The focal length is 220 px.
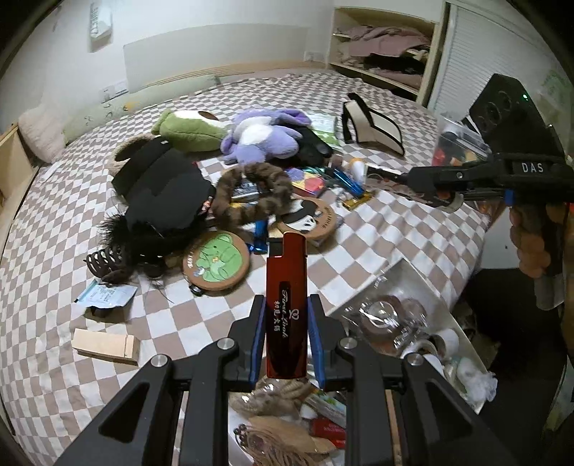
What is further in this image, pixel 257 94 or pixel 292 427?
pixel 257 94

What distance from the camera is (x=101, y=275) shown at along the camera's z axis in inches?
9.95

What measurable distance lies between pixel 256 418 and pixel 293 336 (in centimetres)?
15.3

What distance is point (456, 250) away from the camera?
341mm

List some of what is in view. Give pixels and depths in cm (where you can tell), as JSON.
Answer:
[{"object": "checkered bed", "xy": [358, 258], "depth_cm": 33.1}, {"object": "furry brown band", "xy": [250, 193]}, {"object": "wardrobe shelf", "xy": [384, 50]}, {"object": "wooden block", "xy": [106, 346]}, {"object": "paper packet", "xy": [106, 295], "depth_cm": 24.0}, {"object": "avocado plush", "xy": [189, 129], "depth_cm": 42.4}]

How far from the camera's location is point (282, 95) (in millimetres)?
825

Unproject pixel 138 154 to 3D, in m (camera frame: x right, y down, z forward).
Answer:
(-0.294, -0.184, 0.344)

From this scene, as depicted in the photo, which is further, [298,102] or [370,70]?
[370,70]

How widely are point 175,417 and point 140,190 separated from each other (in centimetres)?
40.8

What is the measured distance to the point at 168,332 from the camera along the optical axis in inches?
9.68

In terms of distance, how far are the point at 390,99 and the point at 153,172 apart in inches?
48.98

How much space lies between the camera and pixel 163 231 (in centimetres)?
28.1

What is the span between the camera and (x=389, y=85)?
1.043 metres

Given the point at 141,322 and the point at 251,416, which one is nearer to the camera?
the point at 251,416

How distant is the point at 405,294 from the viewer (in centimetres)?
29.0

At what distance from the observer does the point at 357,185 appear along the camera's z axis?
42.2 centimetres

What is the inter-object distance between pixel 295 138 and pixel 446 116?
0.412 metres

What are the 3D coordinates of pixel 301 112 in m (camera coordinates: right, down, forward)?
(0.043, -0.350, 0.502)
